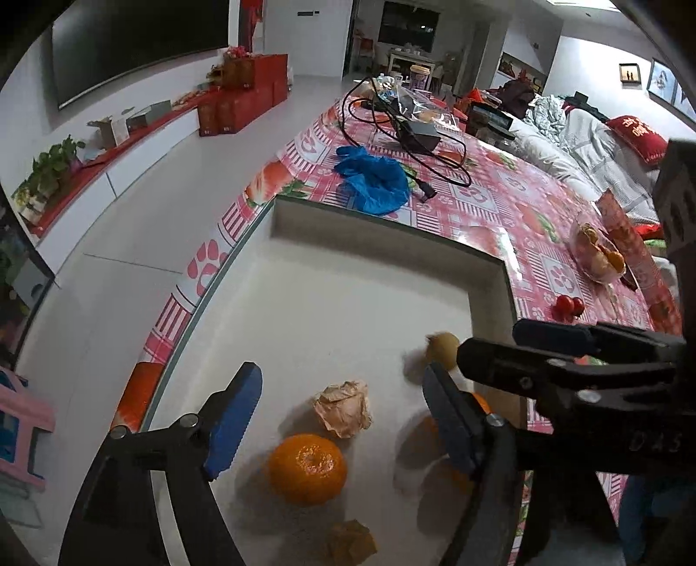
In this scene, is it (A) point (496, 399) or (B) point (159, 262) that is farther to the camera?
(B) point (159, 262)

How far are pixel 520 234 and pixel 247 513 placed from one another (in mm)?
398

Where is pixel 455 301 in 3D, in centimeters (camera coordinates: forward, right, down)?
(20.9, 9.6, 0.4)

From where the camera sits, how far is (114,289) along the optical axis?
0.77m

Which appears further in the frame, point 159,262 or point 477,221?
point 159,262

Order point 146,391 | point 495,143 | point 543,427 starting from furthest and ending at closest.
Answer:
point 495,143
point 543,427
point 146,391

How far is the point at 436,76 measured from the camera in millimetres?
3683

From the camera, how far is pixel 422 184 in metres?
0.29

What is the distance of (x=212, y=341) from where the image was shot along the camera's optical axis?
0.526 feet

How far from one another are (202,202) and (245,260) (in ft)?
3.83

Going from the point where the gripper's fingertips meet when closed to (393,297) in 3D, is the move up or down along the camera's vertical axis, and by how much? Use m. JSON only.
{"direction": "up", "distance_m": 0.034}

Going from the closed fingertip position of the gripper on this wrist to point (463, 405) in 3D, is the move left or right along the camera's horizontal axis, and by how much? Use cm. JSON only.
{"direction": "right", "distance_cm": 4.2}

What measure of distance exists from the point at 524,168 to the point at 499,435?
0.66m

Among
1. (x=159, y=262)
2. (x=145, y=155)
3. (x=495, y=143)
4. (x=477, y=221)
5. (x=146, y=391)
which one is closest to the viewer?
(x=146, y=391)

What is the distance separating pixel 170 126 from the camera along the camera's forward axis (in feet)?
3.94

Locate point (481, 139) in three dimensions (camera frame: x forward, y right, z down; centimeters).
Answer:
(70.9, 48.1, -54.0)

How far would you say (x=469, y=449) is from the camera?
0.207 feet

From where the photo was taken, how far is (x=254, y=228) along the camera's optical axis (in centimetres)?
18.7

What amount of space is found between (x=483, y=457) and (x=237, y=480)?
12.8 centimetres

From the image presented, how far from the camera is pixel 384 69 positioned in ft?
12.22

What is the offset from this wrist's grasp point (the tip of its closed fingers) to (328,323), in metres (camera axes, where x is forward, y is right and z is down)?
(0.054, -0.009, -0.016)

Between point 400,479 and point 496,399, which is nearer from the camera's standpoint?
point 400,479

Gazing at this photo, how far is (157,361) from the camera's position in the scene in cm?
13.2

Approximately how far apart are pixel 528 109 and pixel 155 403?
10.112 ft

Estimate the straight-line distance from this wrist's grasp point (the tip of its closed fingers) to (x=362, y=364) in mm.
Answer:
42

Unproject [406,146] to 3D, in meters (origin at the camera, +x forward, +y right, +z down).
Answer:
(0.383, 0.108, -0.248)

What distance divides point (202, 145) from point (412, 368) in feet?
6.47
